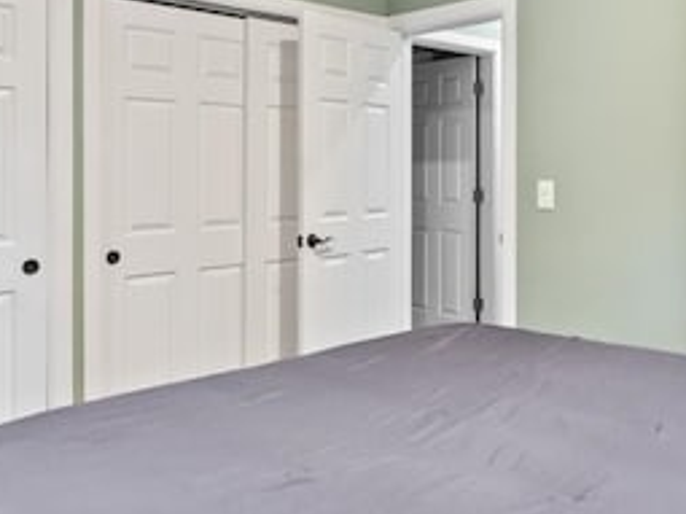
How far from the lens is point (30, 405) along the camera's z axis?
3.13m

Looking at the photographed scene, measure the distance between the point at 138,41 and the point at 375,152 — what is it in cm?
123

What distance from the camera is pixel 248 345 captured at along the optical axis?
12.1ft

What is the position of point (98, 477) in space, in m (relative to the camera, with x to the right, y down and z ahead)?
(-0.34, 0.31, 1.28)

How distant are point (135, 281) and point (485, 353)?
1.76 metres

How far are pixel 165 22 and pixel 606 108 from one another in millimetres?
1834

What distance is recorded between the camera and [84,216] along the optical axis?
316 cm

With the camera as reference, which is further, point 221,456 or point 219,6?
point 219,6

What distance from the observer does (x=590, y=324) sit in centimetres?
341

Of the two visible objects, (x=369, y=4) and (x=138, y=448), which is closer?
(x=138, y=448)

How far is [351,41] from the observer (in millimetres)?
3778

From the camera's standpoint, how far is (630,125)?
319 cm

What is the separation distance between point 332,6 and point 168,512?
3.08m

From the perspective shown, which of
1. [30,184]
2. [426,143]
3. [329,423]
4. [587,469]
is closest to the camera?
[587,469]

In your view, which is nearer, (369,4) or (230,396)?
(230,396)

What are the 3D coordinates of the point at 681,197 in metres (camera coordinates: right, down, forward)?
(1.34, -0.23, 3.06)

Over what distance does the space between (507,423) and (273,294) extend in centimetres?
235

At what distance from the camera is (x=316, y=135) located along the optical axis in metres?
3.67

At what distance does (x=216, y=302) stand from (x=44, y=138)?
969 mm

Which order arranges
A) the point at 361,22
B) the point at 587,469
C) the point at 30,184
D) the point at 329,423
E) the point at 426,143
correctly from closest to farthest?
the point at 587,469 → the point at 329,423 → the point at 30,184 → the point at 361,22 → the point at 426,143

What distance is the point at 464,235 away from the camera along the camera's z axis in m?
5.38

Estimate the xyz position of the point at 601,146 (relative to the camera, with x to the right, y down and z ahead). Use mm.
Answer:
(1088, -464, 3291)

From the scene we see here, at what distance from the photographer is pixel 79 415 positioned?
5.30ft
